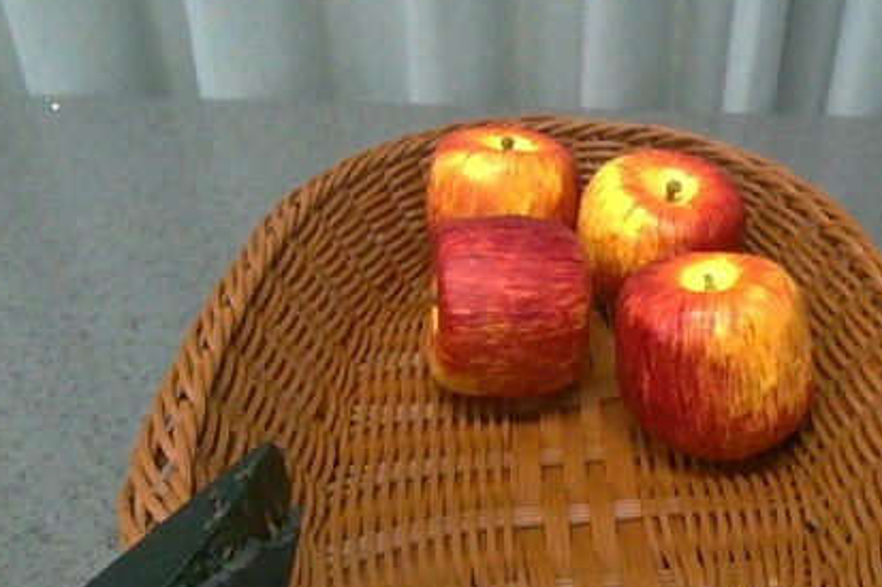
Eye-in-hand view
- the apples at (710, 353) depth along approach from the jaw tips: 5.4 inches
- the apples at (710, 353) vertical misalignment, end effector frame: 3.3 inches down
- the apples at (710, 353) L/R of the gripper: right
